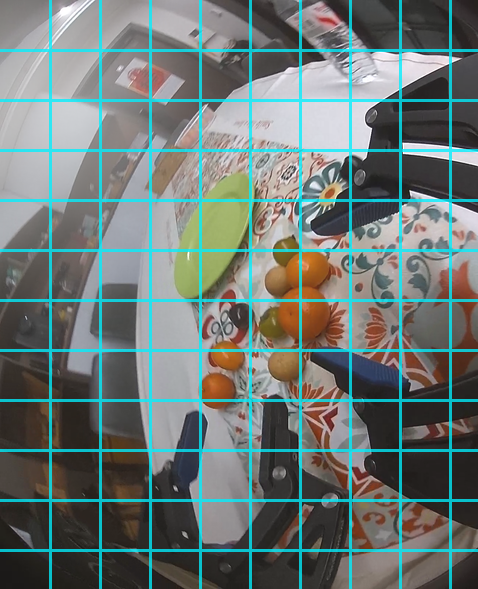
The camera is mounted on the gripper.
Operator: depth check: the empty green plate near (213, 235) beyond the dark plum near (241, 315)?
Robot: yes
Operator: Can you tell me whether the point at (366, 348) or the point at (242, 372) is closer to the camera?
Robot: the point at (366, 348)
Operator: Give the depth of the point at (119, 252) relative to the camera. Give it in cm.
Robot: 152.1 cm
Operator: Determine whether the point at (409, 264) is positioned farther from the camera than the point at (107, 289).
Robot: no
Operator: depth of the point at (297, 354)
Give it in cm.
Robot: 16.9 cm
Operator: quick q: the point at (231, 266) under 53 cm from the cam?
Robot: yes
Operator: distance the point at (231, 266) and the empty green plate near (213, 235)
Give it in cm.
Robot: 9.0 cm
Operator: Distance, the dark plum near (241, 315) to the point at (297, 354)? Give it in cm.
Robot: 7.8 cm
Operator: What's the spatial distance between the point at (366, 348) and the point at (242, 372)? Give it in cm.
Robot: 13.4 cm
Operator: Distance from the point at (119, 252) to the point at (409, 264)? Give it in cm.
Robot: 182.2 cm
